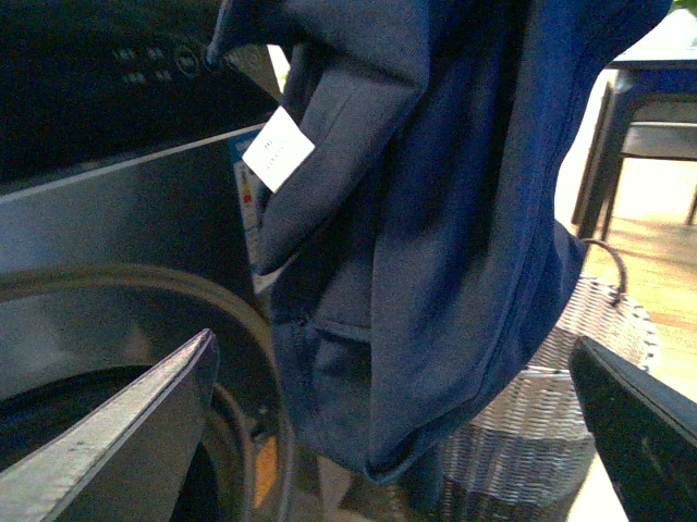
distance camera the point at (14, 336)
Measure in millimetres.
Around 208 mm.
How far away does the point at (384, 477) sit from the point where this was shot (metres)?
Around 0.187 m.
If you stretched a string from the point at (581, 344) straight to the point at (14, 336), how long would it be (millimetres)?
Around 242 mm.
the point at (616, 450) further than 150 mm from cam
No.
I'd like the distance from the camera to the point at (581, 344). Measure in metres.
Around 0.097 m.
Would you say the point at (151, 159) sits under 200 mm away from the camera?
No.
